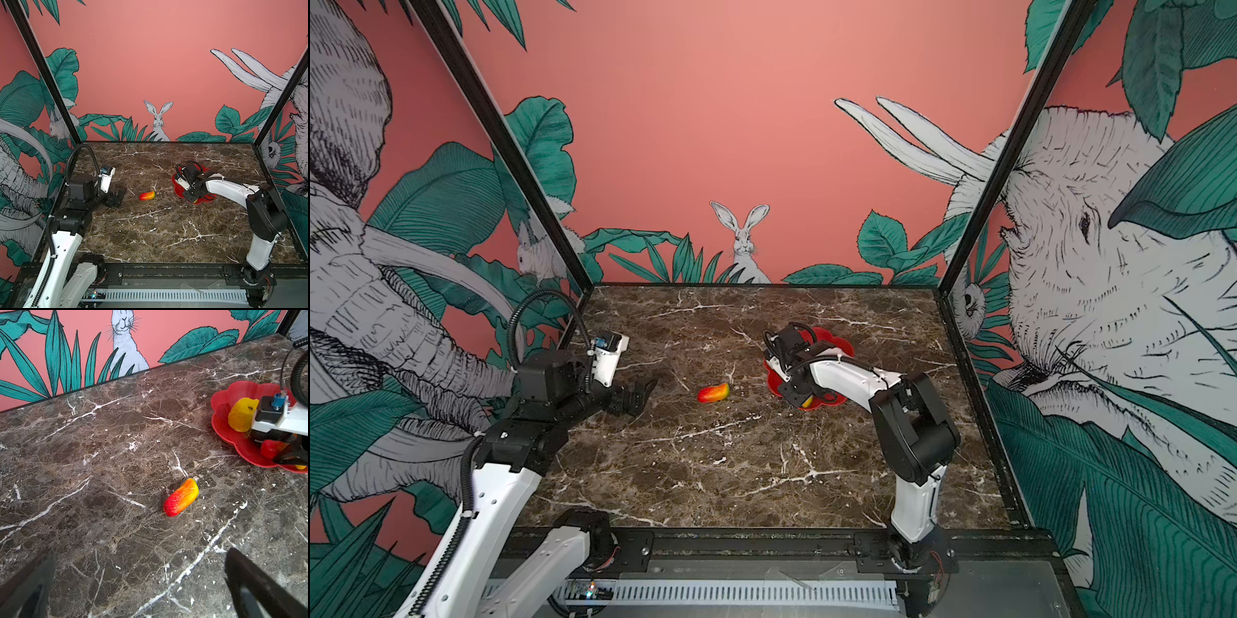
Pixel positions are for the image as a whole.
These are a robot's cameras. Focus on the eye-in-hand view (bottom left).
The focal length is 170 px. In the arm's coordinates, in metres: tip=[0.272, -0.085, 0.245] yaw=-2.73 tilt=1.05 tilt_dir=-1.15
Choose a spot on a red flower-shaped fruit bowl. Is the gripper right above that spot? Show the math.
Red flower-shaped fruit bowl: at (222, 416)
Going straight down, the gripper lands at: (143, 575)
Gap right in the picture ≈ 0.206 m
Gap up in the picture ≈ 0.315 m
Picture right, in the arm's axes = (cos(yaw), sin(yaw)) = (cos(-2.73), sin(-2.73)) = (-0.916, -0.400)
Picture up, in the arm's axes = (-sin(yaw), cos(yaw)) = (0.400, -0.916)
Move = gap right × picture right + gap up × picture up = 0.206 × (-0.916, -0.400) + 0.315 × (0.400, -0.916) = (-0.063, -0.371) m
New position = tip + move = (0.272, -0.085) + (-0.063, -0.371) = (0.209, -0.456) m
Distance to move = √((-0.063)² + (-0.371)²) = 0.376 m
Lined up (within 0.02 m)? 0.376 ≥ 0.02, so no
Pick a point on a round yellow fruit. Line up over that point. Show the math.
Round yellow fruit: at (240, 415)
Going straight down, the gripper lands at: (143, 575)
Gap right in the picture ≈ 0.221 m
Gap up in the picture ≈ 0.273 m
Picture right, in the arm's axes = (cos(yaw), sin(yaw)) = (cos(-2.73), sin(-2.73)) = (-0.916, -0.400)
Picture up, in the arm's axes = (-sin(yaw), cos(yaw)) = (0.400, -0.916)
Move = gap right × picture right + gap up × picture up = 0.221 × (-0.916, -0.400) + 0.273 × (0.400, -0.916) = (-0.093, -0.338) m
New position = tip + move = (0.272, -0.085) + (-0.093, -0.338) = (0.179, -0.423) m
Distance to move = √((-0.093)² + (-0.338)²) = 0.351 m
Lined up already (within 0.02 m)? 0.351 ≥ 0.02, so no
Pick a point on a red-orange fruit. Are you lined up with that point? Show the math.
Red-orange fruit: at (269, 448)
Going straight down, the gripper lands at: (143, 575)
Gap right in the picture ≈ 0.255 m
Gap up in the picture ≈ 0.193 m
Picture right, in the arm's axes = (cos(yaw), sin(yaw)) = (cos(-2.73), sin(-2.73)) = (-0.916, -0.400)
Picture up, in the arm's axes = (-sin(yaw), cos(yaw)) = (0.400, -0.916)
Move = gap right × picture right + gap up × picture up = 0.255 × (-0.916, -0.400) + 0.193 × (0.400, -0.916) = (-0.156, -0.279) m
New position = tip + move = (0.272, -0.085) + (-0.156, -0.279) = (0.116, -0.364) m
Distance to move = √((-0.156)² + (-0.279)²) = 0.320 m
Lined up (within 0.02 m)? 0.320 ≥ 0.02, so no
